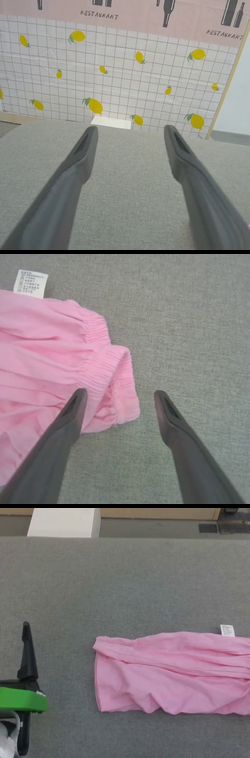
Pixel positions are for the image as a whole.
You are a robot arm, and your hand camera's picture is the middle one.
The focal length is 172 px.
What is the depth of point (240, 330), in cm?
14.6
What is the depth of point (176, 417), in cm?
8.6
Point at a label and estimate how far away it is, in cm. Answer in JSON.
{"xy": [30, 283], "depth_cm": 14.2}
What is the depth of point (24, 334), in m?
0.132
